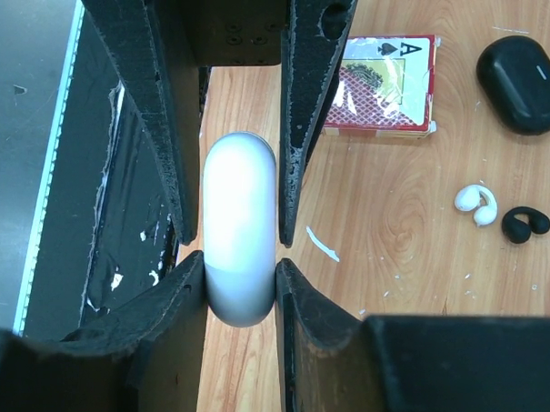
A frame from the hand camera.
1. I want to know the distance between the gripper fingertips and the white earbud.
I estimate 7.2 in.
